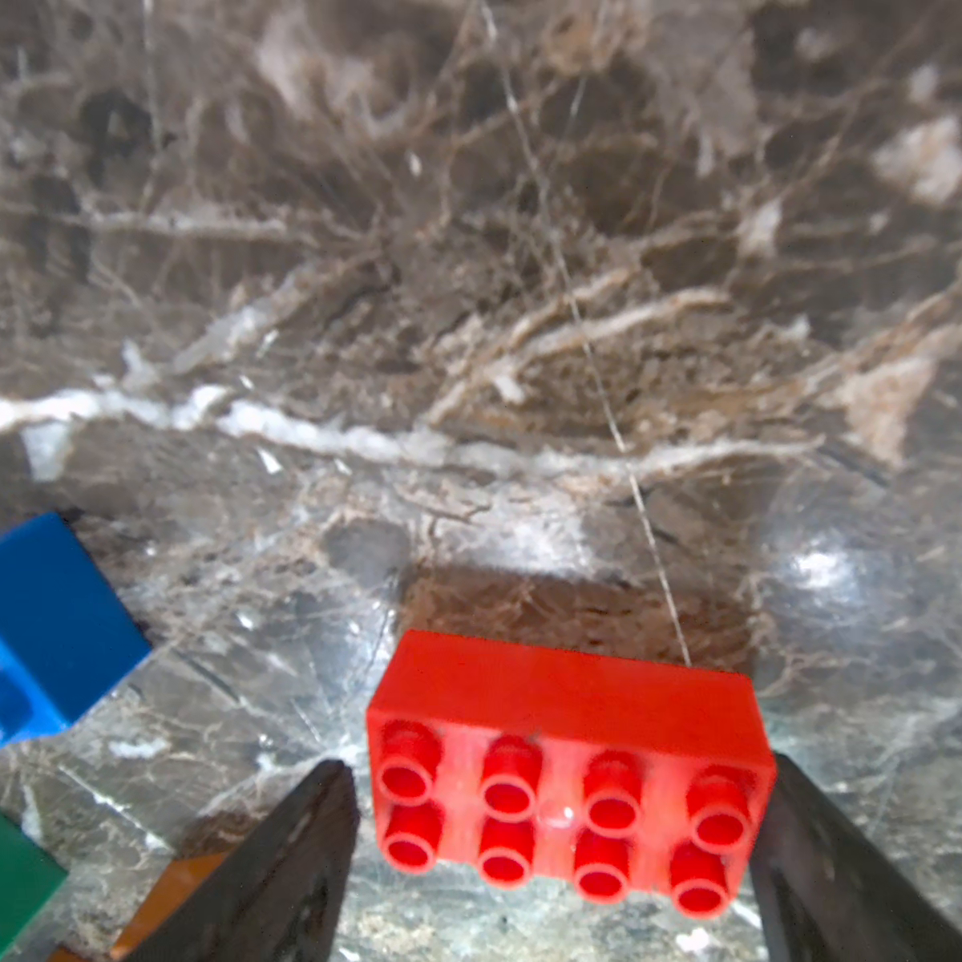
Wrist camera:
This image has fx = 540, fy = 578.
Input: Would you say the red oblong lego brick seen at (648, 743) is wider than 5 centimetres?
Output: Nope
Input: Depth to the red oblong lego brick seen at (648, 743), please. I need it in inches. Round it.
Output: ~3 inches
